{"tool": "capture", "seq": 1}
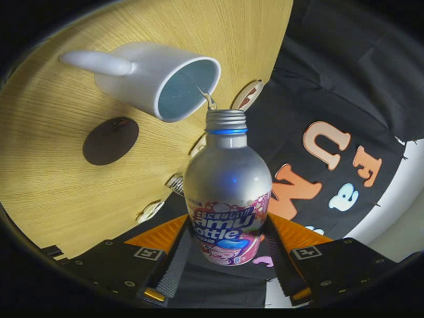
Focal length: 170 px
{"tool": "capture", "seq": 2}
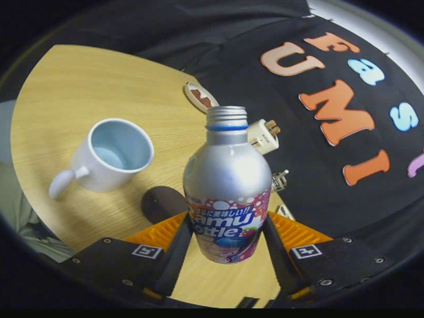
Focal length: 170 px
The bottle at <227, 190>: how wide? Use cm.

It's about 6.4 cm across.

